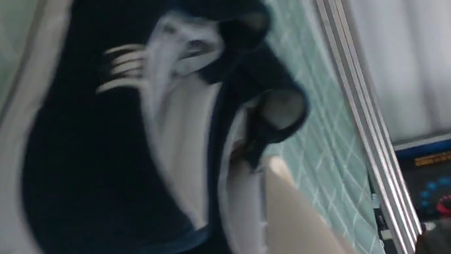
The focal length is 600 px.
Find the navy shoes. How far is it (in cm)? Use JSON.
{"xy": [115, 138], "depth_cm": 22.2}
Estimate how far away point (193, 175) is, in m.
0.26
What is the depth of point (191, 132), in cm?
27.3
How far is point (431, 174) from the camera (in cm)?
84.0
